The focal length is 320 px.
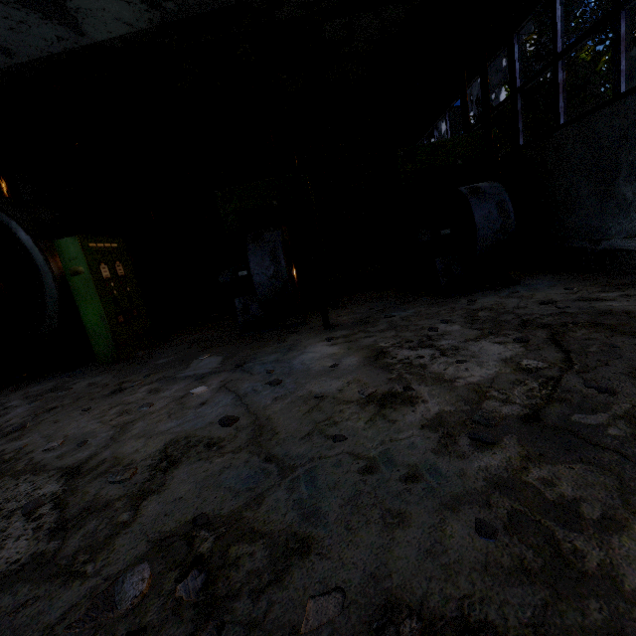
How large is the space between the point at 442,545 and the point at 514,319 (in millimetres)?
3454

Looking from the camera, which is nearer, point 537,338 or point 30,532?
point 30,532

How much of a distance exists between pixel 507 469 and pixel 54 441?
159 inches

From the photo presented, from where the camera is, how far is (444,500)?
1657 millimetres

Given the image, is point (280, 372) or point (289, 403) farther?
point (280, 372)

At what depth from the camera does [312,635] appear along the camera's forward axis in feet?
3.92

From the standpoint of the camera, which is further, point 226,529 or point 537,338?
point 537,338

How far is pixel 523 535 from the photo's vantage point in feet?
4.60

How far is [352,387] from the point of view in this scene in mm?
3146

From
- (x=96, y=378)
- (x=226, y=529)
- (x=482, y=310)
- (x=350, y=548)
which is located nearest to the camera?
(x=350, y=548)

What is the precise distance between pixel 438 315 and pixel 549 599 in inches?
160

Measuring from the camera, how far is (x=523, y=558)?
1.31 meters

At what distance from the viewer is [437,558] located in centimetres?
138

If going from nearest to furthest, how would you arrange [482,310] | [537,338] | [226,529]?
[226,529]
[537,338]
[482,310]

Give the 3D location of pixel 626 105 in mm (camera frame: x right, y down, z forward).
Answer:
(4579, -3148, 4719)

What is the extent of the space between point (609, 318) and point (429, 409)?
8.71ft

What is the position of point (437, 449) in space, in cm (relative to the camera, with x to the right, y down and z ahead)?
(77, 84, 204)

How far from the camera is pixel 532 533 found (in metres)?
1.40

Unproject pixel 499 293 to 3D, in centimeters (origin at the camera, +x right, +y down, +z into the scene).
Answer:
(313, -42, 550)

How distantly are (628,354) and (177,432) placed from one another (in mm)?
4024

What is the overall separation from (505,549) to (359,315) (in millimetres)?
4762

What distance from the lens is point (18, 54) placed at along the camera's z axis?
720 centimetres

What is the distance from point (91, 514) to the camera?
2.10 metres
